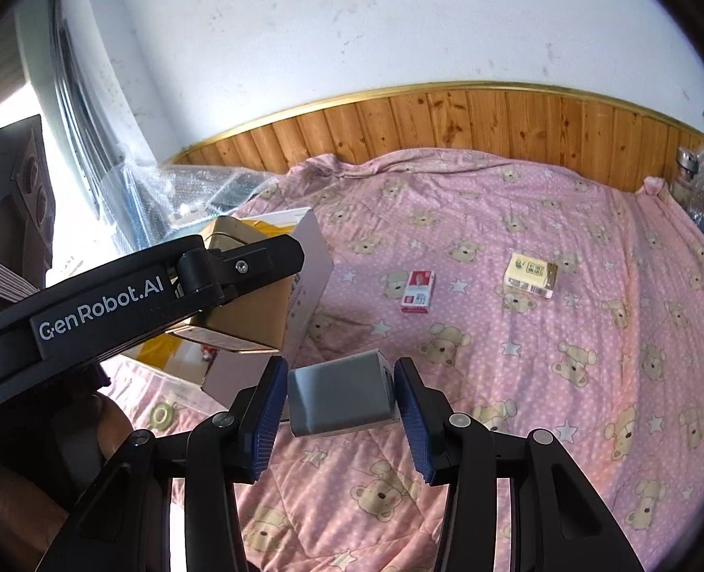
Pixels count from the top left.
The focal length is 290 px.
Point (241,235) is at a depth of 6 inches.
Point (498,222) is at a depth of 19 inches.
Point (234,91) is at a depth of 27 inches.
Point (429,511) is at a depth of 8 inches.
Point (331,254) is at a depth of 21 inches.
